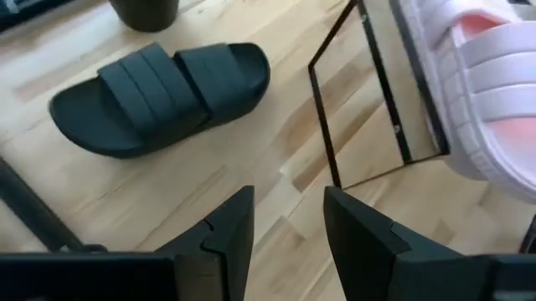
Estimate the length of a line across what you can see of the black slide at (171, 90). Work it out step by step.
Real span ≈ 25.6 cm
Edges: (63, 133), (264, 54)
Apparent span = √((264 − 63)² + (133 − 54)²) = 216 px
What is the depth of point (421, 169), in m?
0.447
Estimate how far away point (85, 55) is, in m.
0.357
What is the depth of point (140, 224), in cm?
32.1
